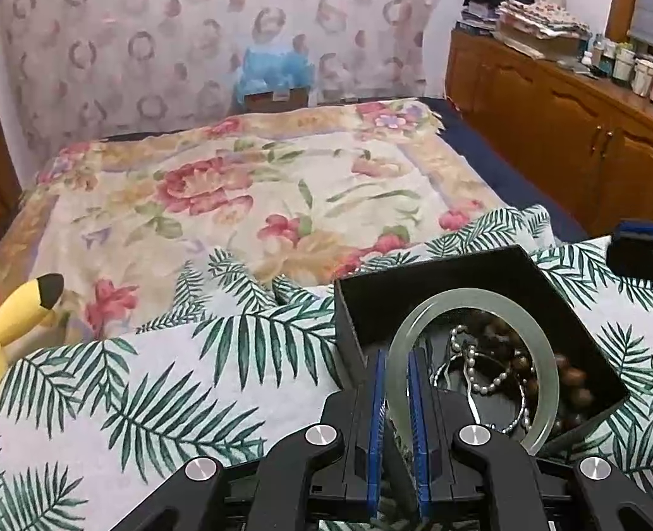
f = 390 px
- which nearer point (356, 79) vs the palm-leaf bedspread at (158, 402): The palm-leaf bedspread at (158, 402)
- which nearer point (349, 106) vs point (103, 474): Point (103, 474)
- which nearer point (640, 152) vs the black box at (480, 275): The black box at (480, 275)
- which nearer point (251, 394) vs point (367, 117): Point (251, 394)
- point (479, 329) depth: 23.5 centimetres
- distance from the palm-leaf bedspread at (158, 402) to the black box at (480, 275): 22.4 centimetres
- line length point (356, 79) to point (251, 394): 193.6 centimetres
